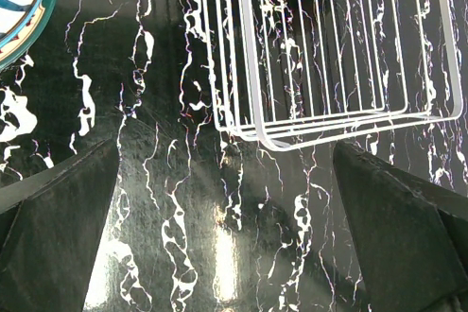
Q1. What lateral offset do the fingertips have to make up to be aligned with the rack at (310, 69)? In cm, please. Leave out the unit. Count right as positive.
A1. +9.9

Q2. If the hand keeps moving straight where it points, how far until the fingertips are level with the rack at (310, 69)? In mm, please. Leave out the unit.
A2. 255

